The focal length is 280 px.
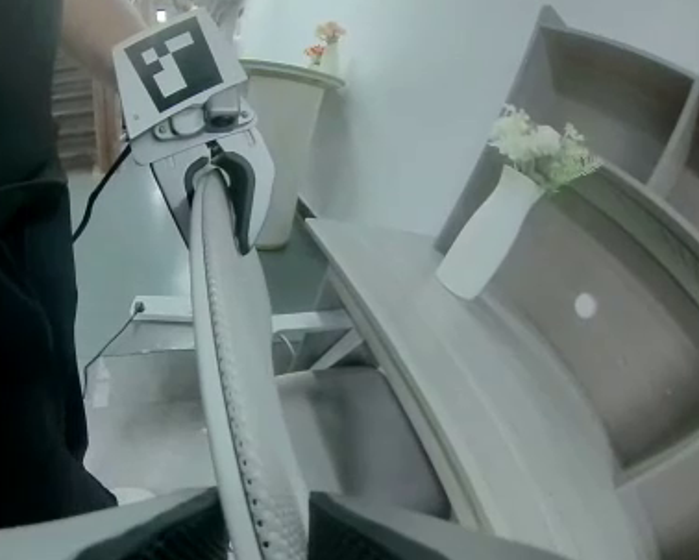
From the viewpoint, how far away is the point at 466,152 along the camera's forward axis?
83.6 centimetres

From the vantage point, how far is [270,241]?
4.318ft

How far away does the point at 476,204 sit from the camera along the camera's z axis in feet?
2.068

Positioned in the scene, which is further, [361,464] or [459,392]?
[361,464]

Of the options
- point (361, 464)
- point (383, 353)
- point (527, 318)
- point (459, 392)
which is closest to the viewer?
point (459, 392)

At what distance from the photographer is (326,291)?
62.3 centimetres

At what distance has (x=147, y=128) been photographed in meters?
0.164

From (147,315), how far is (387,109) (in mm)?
1155

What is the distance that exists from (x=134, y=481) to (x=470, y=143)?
4.659 ft

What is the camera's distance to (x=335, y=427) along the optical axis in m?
0.565

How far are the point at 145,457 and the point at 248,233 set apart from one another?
84.5 cm

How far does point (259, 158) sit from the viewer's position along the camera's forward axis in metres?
0.242

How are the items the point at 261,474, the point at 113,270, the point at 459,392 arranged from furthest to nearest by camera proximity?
1. the point at 113,270
2. the point at 459,392
3. the point at 261,474

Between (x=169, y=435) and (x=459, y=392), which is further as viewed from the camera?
(x=169, y=435)

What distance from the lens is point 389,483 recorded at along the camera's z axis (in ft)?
1.750

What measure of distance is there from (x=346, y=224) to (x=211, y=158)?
41.9 centimetres

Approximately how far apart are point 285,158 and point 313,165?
1.631 ft

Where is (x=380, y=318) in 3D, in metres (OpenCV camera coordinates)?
(0.043, 0.052, 0.394)

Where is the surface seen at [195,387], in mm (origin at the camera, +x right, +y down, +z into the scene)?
(-510, 348, 784)

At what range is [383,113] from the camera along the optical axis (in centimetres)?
112.1

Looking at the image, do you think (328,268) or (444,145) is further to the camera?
(444,145)

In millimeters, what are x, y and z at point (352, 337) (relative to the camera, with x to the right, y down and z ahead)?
(11, 157, 778)

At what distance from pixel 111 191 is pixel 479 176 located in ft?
6.458
